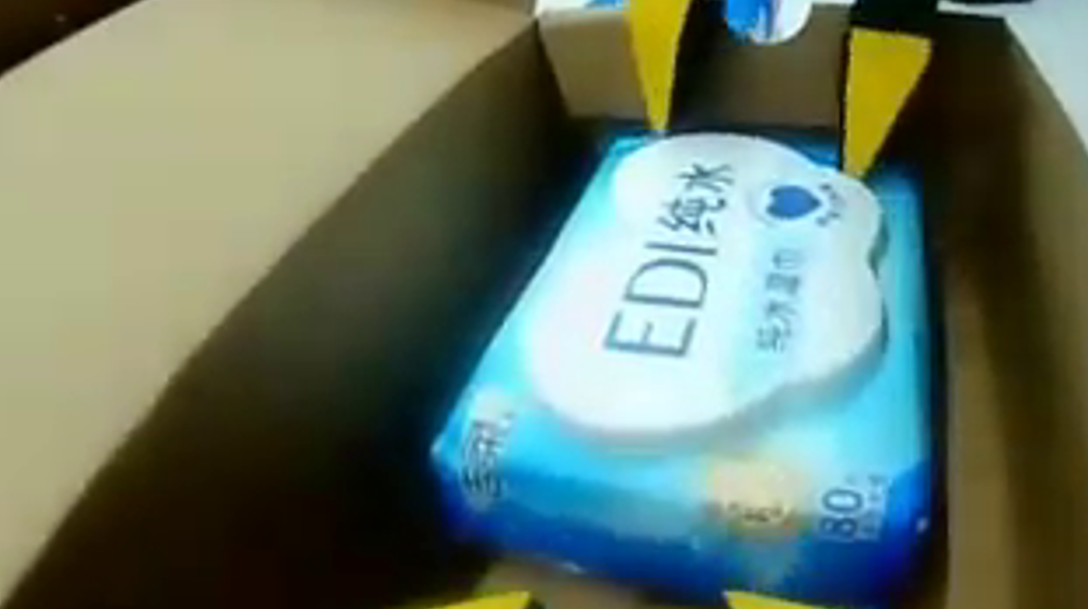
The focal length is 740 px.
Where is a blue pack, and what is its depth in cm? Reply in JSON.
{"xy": [694, 411], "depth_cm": 13.9}
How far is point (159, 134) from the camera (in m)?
0.154
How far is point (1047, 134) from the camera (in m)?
0.153
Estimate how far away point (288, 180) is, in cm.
15.0
